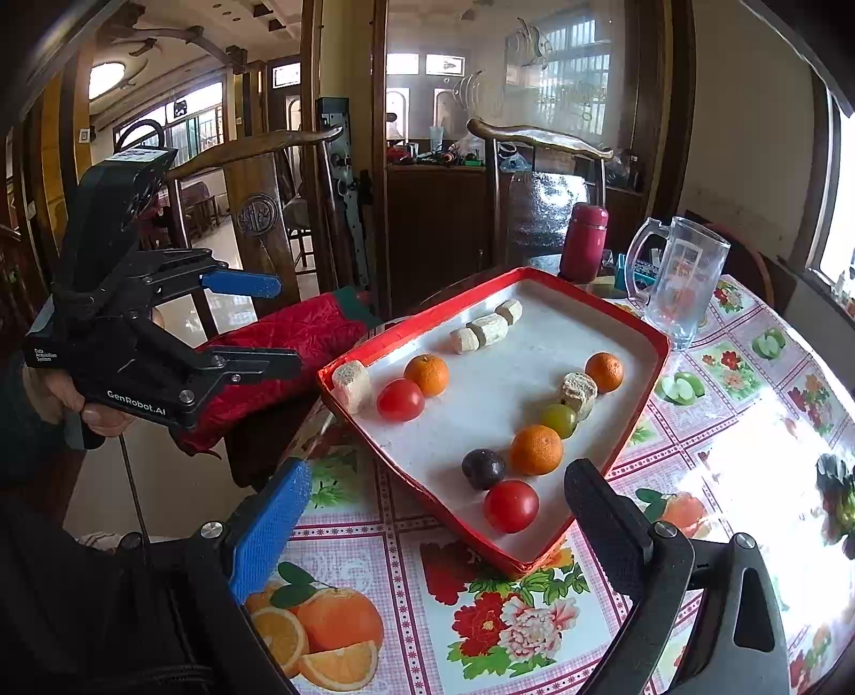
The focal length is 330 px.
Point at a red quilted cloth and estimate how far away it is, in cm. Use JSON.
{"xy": [301, 324], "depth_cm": 67.3}
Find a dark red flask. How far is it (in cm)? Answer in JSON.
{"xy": [584, 241], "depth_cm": 47.8}
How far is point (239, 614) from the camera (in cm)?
4.1
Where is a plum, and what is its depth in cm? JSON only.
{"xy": [482, 468], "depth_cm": 19.3}
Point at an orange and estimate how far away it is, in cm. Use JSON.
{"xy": [536, 449], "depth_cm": 19.7}
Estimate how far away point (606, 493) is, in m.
0.083
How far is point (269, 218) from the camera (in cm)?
62.3
